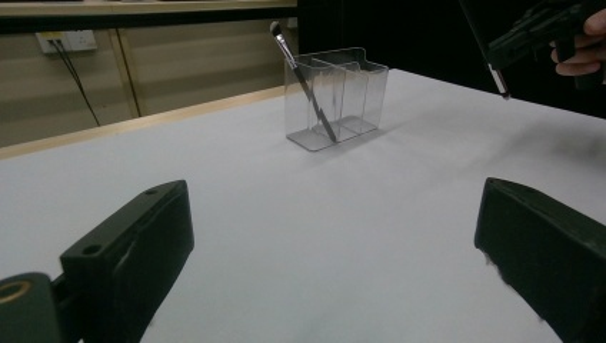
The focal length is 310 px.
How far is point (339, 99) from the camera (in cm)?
36.2
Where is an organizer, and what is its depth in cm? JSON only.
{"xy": [346, 80], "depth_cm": 35.4}
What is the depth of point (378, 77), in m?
0.388
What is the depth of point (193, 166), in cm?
34.0
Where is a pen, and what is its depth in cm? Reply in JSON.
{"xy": [275, 29], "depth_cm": 34.3}
